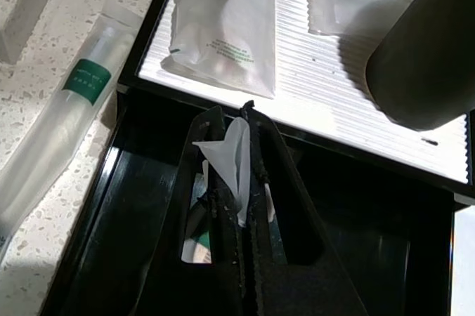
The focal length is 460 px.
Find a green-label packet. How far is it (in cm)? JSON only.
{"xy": [41, 157], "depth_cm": 27.3}
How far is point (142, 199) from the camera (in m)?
0.280
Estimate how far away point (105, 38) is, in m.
0.327
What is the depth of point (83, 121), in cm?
29.5
